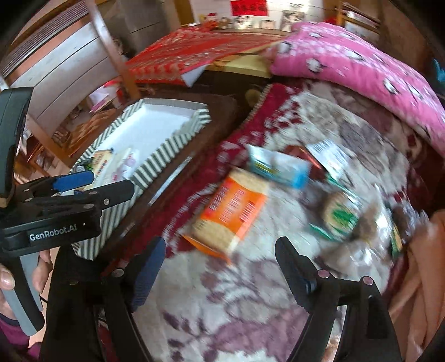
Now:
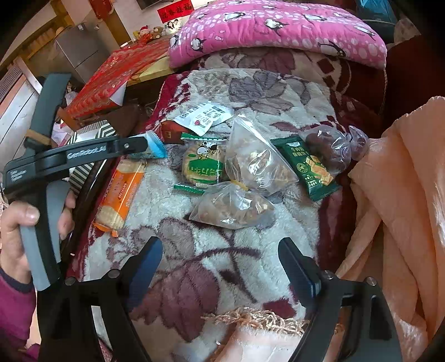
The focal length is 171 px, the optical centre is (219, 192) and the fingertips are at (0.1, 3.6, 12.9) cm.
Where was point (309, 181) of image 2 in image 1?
[393, 246]
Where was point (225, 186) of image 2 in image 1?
[363, 245]
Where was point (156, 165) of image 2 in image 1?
[282, 192]
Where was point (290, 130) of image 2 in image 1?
[383, 195]
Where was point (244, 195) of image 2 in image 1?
[370, 254]
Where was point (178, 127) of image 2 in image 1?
[314, 160]
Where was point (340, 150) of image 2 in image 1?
[411, 226]
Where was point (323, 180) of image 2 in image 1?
[398, 247]
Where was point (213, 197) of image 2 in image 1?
[354, 252]
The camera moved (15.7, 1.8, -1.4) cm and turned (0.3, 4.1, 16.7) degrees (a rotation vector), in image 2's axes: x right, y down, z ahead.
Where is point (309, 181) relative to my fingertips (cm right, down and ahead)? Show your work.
Same point in image 1: (393, 246)
Lens distortion: too large to triangulate
Depth by eye ≈ 17.0 cm
Right of the camera ≈ 9.9 cm
Down from the camera ≈ -1.2 cm
From the fingertips = (right, down, depth) − fingertips = (9.9, -1.2, 17.0) − (0.1, 3.6, 12.9) = (9.8, -4.8, 4.1) cm
Would closing now pinch that exact spot? no
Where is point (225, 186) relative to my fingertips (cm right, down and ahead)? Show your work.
Same point in image 1: (363, 245)
Lens distortion: too large to triangulate
Depth by eye ≈ 15.9 cm
Right of the camera = (x − centre x) × depth ÷ focal length = (225 − 219) × 15.9 ÷ 171 = 0.6 cm
Down from the camera = (y − centre y) × depth ÷ focal length = (186 − 192) × 15.9 ÷ 171 = -0.6 cm
From the fingertips = (right, down, depth) − fingertips = (0.6, -0.6, 15.9) − (0.1, 3.6, 12.9) = (0.5, -4.2, 3.0) cm
Would closing now pinch that exact spot? no
